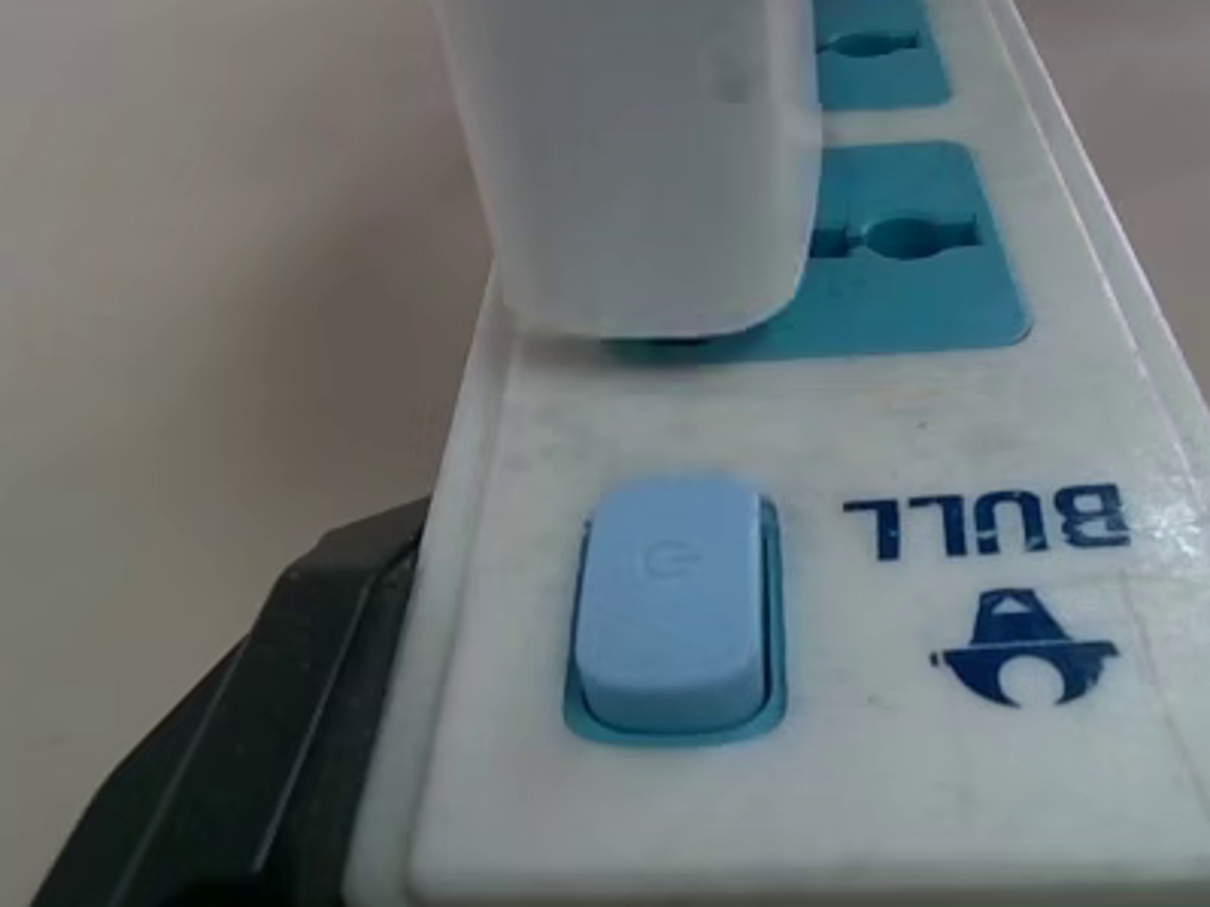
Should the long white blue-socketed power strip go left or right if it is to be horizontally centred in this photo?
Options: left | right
left
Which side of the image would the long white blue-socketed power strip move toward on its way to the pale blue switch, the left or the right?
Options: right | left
left
